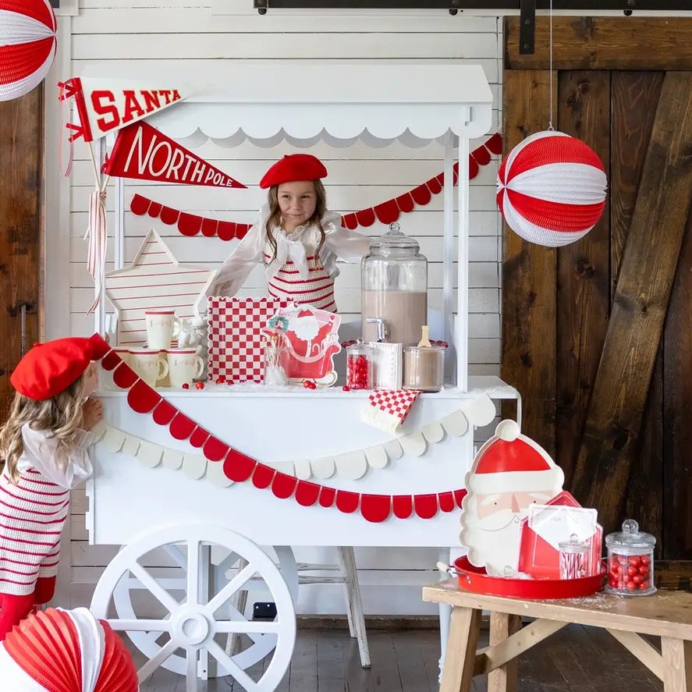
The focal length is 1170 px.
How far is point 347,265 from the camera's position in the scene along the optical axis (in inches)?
177

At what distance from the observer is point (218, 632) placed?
3.38 meters

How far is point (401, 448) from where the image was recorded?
335 cm

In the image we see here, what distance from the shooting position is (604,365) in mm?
4491

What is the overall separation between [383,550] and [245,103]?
195cm

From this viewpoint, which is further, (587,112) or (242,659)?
(587,112)

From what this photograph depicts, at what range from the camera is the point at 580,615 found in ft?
9.47

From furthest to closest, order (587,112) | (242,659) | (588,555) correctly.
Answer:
(587,112) > (242,659) > (588,555)

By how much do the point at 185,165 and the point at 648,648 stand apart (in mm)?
2117

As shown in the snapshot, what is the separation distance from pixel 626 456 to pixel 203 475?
1.87 m

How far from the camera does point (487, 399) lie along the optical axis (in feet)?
11.0

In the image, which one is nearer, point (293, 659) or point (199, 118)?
point (199, 118)

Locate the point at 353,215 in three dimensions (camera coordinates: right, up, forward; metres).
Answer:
(0.03, 0.48, 4.27)

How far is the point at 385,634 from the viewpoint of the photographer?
4367 millimetres

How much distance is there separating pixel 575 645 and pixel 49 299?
2284mm

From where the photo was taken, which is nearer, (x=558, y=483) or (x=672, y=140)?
(x=558, y=483)

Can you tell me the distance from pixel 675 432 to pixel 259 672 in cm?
181

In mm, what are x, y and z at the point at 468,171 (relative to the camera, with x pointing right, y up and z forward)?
(382, 546, 3656)

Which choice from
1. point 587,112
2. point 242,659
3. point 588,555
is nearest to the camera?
point 588,555

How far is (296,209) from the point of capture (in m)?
3.87

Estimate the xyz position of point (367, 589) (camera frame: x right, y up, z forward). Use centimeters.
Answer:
(8, -91, 449)

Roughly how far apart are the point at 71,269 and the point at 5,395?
21.3 inches

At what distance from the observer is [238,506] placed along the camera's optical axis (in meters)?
3.34
